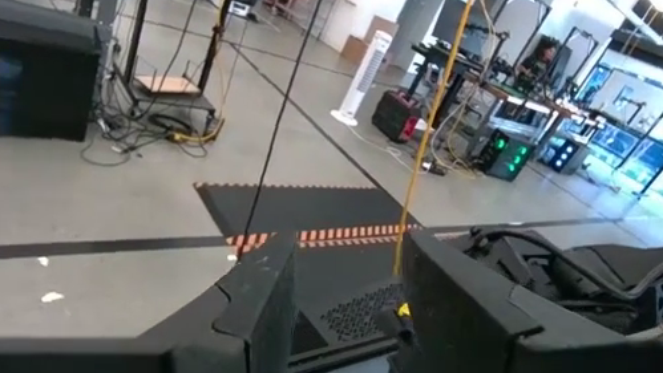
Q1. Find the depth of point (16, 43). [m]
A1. I'd estimate 1.681 m.

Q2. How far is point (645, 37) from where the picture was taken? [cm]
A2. Roughly 500.3 cm from the viewpoint.

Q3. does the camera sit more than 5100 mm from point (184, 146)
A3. no

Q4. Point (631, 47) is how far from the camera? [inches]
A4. 200.1 in from the camera.

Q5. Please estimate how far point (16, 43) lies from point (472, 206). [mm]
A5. That's roughly 3117 mm.

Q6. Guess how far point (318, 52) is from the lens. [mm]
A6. I'd estimate 5919 mm.

